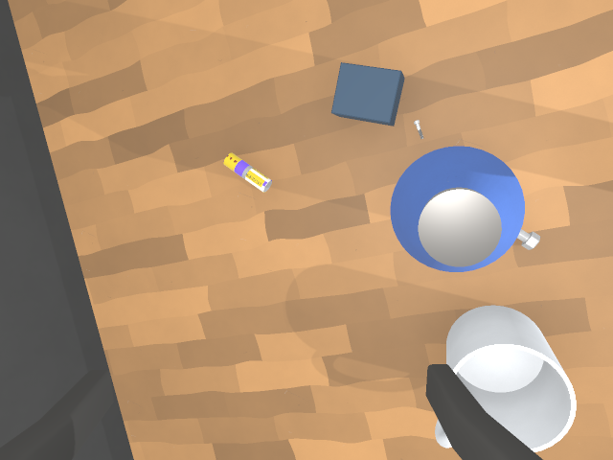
### What depth does the camera see the mug at pixel (510, 375) at?
a. 0.222m b. 0.136m c. 0.363m
c

### What depth does the camera see the bottle at pixel (457, 212) at?
a. 0.074m b. 0.336m c. 0.035m d. 0.158m
d

### What depth does the camera see point (237, 14) at?
a. 0.395m b. 0.738m c. 0.212m
a

### What depth does the camera see the bolt at pixel (529, 240) at?
a. 0.567m b. 0.335m c. 1.625m d. 0.960m
b

### What depth does the camera see the battery at pixel (247, 172) at?
a. 0.093m b. 0.151m c. 0.401m d. 0.246m
c

### What depth does the camera see the block at pixel (368, 93) at?
a. 0.689m b. 0.166m c. 0.338m d. 0.081m
c

### For this image, determine the depth of point (189, 271).
a. 0.715m b. 0.456m
b

